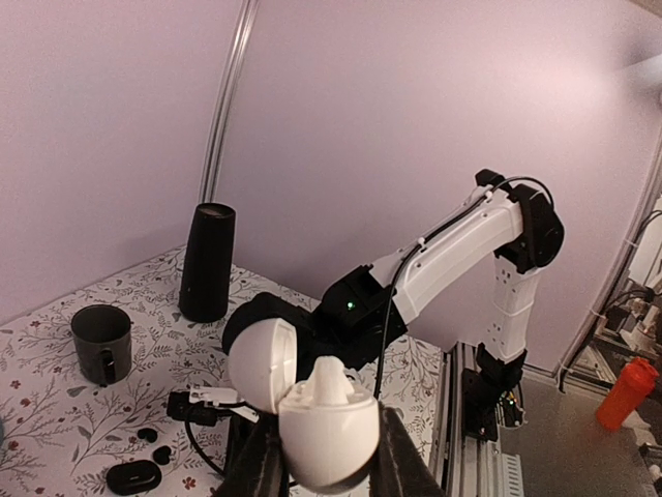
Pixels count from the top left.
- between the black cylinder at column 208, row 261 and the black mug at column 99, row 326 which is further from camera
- the black cylinder
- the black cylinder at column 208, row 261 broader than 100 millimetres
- nope
